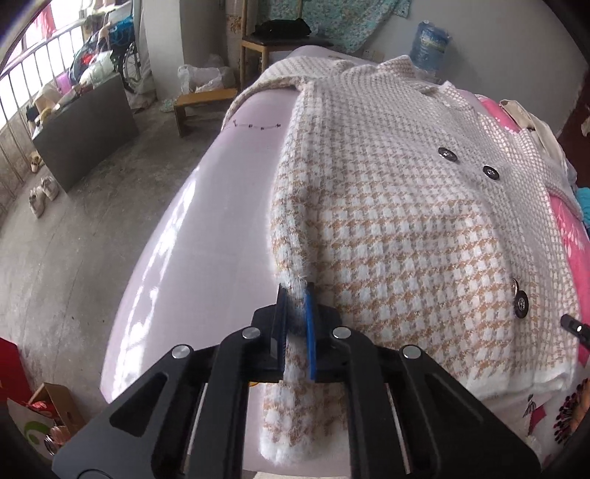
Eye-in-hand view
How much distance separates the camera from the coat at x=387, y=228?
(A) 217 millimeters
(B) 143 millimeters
B
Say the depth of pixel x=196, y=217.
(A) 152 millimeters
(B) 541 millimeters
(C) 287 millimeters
A
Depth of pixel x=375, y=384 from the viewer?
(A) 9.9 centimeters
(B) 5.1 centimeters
B
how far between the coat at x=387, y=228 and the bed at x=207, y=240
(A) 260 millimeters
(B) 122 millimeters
B
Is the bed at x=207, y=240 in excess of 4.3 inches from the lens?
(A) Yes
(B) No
A
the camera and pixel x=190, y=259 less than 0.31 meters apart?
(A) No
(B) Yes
B
